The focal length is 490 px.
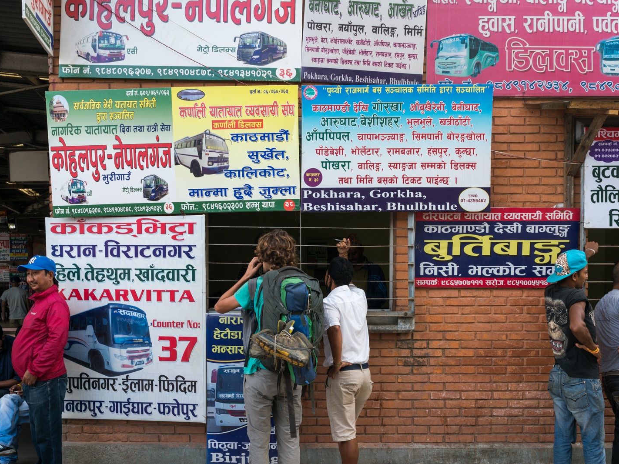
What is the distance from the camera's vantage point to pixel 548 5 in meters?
4.63

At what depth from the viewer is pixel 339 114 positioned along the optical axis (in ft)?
15.2

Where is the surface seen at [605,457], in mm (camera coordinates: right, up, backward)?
(2736, -2081, -4486)

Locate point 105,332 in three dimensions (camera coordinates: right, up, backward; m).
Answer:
(-1.94, -0.96, -4.76)

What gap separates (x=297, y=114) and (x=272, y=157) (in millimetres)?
468

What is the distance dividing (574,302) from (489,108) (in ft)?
6.33

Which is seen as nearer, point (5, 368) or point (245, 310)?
point (245, 310)

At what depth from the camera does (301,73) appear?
15.3ft

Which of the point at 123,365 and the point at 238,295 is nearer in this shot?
the point at 238,295

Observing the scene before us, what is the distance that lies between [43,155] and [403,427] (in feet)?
23.3

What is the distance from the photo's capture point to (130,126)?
474 cm

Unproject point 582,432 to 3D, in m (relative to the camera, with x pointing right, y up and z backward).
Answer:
(2.14, -1.57, -3.82)

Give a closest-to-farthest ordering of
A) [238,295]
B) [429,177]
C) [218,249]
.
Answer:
[238,295]
[429,177]
[218,249]

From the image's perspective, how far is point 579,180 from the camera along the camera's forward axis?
15.6 ft

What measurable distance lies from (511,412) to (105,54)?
16.9ft

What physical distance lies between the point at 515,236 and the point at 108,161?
3.96m

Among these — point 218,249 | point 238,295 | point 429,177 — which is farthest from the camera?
point 218,249

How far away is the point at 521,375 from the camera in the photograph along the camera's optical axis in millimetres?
4657

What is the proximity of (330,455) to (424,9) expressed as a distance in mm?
4320

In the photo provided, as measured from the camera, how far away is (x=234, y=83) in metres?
4.74

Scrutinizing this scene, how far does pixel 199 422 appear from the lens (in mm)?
4676

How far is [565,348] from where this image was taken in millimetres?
3750
